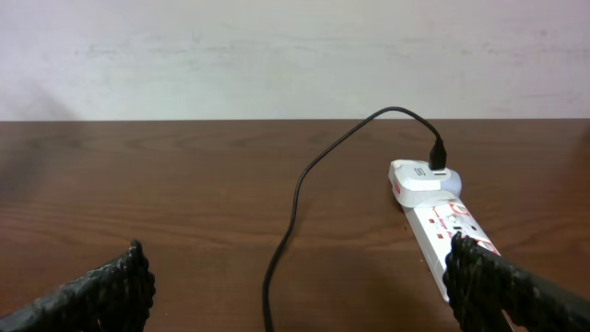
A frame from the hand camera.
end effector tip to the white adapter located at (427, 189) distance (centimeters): 26.6
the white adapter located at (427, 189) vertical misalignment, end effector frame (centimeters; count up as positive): -8.5
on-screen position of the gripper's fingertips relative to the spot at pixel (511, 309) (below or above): above
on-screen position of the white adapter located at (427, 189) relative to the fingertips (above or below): above
